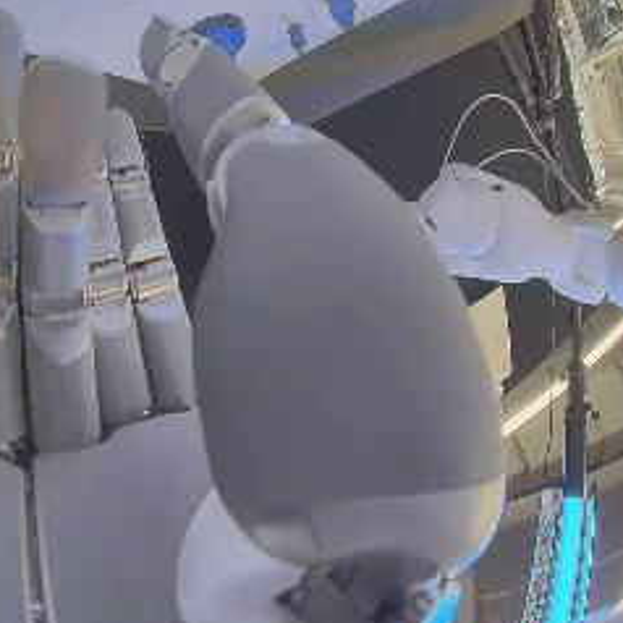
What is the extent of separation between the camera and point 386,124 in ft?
2.649

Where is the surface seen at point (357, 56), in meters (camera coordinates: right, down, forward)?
(0.080, -0.288, 0.457)

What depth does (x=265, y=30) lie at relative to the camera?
0.276 meters

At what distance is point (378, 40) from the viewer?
1.402 ft

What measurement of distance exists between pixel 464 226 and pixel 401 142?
52.0cm

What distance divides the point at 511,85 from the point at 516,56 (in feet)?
0.200

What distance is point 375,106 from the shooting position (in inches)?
31.31

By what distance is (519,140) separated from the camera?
0.750m

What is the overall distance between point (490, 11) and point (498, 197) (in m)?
0.299

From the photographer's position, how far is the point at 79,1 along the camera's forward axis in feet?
0.451

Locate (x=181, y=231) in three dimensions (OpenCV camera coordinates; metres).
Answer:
(-0.373, -0.179, 0.958)

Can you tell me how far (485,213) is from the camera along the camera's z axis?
0.374 meters

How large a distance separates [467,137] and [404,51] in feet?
1.115

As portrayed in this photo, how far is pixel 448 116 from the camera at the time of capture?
76.5 centimetres

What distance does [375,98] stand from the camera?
78.4 centimetres

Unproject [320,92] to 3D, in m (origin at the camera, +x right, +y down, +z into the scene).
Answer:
(0.027, -0.309, 0.582)

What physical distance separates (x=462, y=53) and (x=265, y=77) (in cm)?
55.7
